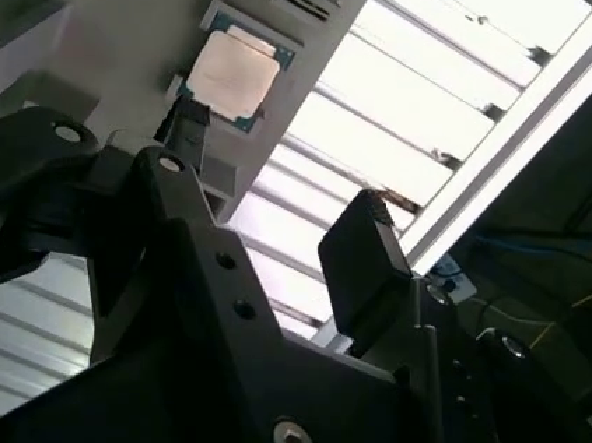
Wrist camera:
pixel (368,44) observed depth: 32 centimetres
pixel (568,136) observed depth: 124 centimetres
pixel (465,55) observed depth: 33 centimetres
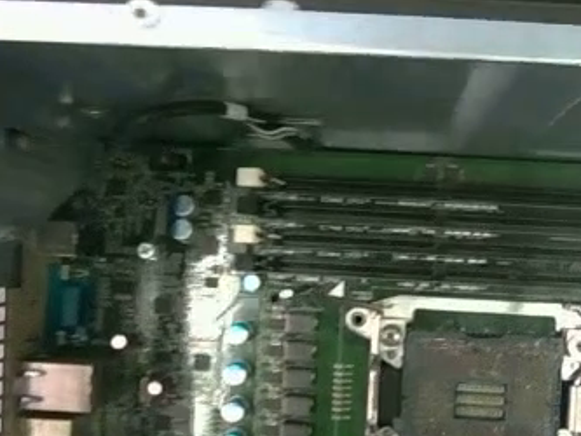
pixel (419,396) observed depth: 25 centimetres
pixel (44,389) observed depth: 24 centimetres
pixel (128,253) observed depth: 27 centimetres
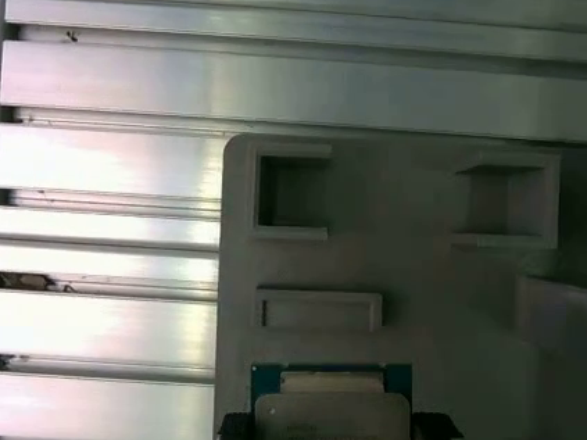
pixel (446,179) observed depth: 26 centimetres
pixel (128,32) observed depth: 27 centimetres
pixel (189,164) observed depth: 26 centimetres
